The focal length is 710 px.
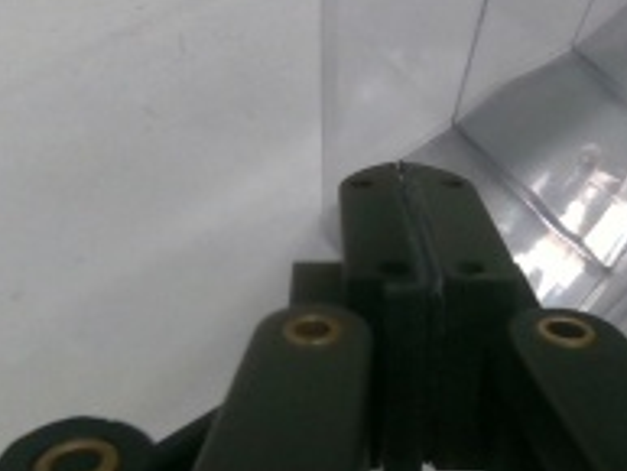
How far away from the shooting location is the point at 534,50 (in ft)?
0.588

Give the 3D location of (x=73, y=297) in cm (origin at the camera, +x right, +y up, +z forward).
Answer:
(-4.9, -1.3, 14.6)

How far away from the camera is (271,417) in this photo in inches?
2.64

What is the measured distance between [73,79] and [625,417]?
151 mm

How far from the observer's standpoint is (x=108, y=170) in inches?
6.37

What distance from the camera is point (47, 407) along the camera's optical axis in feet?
0.439

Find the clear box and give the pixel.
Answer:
(622, 82)

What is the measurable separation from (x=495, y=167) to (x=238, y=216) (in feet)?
0.196

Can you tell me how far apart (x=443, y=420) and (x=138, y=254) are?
0.084 m

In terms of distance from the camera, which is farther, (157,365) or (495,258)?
(157,365)

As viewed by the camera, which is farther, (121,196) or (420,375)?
(121,196)

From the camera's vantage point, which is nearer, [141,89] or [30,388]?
[30,388]

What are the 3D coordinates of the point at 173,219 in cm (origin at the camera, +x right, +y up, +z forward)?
(-3.0, 0.3, 15.5)

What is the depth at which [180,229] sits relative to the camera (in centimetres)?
15.4

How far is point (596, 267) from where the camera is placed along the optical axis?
14.6 centimetres

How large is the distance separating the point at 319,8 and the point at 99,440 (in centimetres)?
14.5

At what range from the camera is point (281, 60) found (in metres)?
0.178

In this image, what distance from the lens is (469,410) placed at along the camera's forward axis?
88mm
